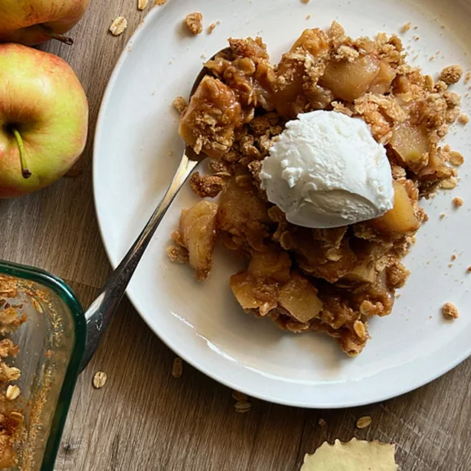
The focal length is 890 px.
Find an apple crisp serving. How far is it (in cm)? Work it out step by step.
Location: (262, 229)
Opposite edges: (281, 327), (342, 28)
Span in pixels = √((342 − 281)² + (327 − 28)²) = 305 px
Actual span ≈ 15.1 cm
Depth = focal length × actual span / span in pixels = 890 × 15.1 / 305 = 44.1 cm
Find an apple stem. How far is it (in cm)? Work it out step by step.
Location: (22, 154)
Opposite edges: (15, 128), (28, 177)
Span in pixels = √((28 − 15)² + (177 − 128)²) = 51 px
Actual span ≈ 2.4 cm
Depth = focal length × actual span / span in pixels = 890 × 2.4 / 51 = 41.9 cm
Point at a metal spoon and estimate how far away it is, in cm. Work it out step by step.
Location: (137, 250)
Opposite edges: (79, 369), (228, 49)
Span in pixels = √((228 − 79)² + (369 − 49)²) = 353 px
Actual span ≈ 17.4 cm
Depth = focal length × actual span / span in pixels = 890 × 17.4 / 353 = 43.9 cm
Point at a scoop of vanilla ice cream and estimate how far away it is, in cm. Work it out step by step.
Location: (329, 171)
Opposite edges: (266, 158), (392, 188)
Span in pixels = √((392 − 266)² + (188 − 158)²) = 130 px
Actual span ≈ 6.0 cm
Depth = focal length × actual span / span in pixels = 890 × 6.0 / 130 = 41.1 cm
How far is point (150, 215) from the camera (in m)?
0.459
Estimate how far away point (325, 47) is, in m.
0.438
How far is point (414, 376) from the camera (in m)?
0.463
